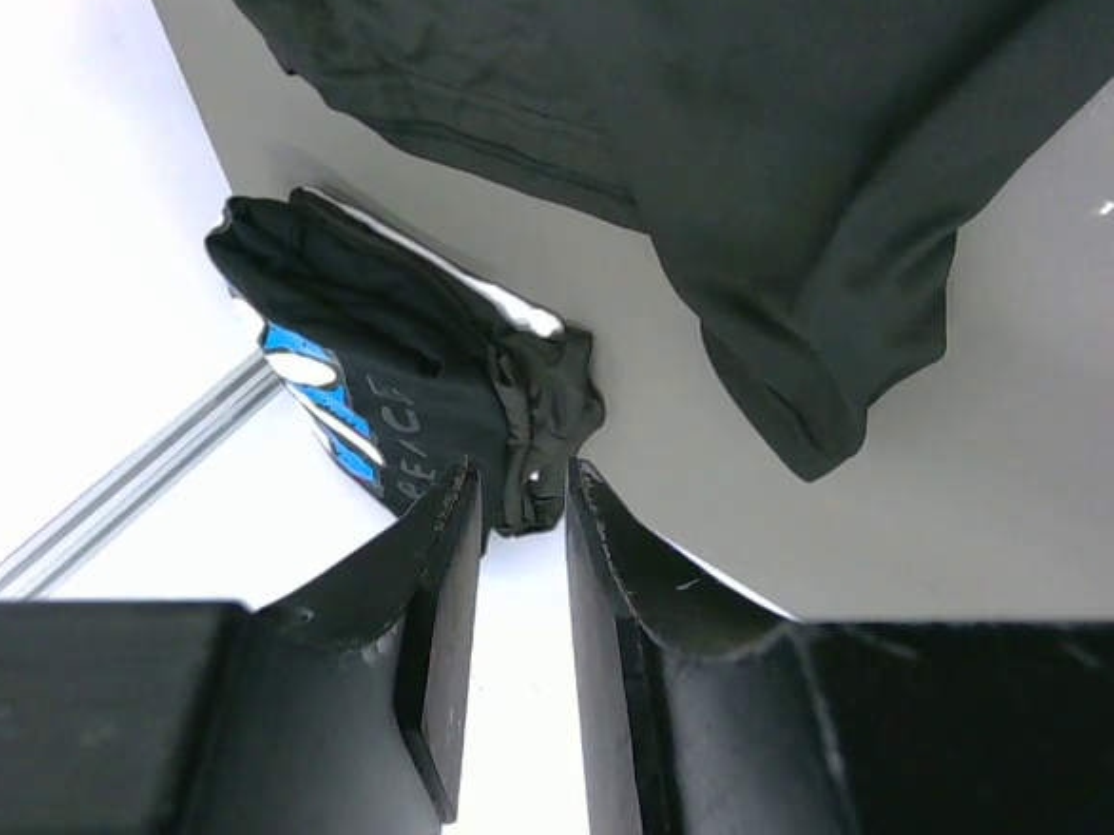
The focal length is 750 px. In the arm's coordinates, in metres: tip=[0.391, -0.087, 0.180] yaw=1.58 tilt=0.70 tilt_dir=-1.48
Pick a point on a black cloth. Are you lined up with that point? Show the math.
Black cloth: pixel (795, 101)
Going straight down, the gripper lands at: (857, 125)
Error right in the image ~ -0.020 m
Error up in the image ~ 0.001 m
Image right, in the arm's axes = (cos(yaw), sin(yaw)) = (cos(1.58), sin(1.58)) = (-0.009, 1.000)
Image up, in the arm's axes = (-sin(yaw), cos(yaw)) = (-1.000, -0.009)
Move = error right * image right + error up * image up = -0.020 * (-0.009, 1.000) + 0.001 * (-1.000, -0.009) = (-0.001, -0.020) m
Target = tip + move = (0.391, -0.087) + (-0.001, -0.020) = (0.390, -0.107) m
Distance to move = sqrt((-0.001)**2 + (-0.020)**2) = 0.02002 m
Lined up (within 0.02 m)? 0.02002 >= 0.02, so no
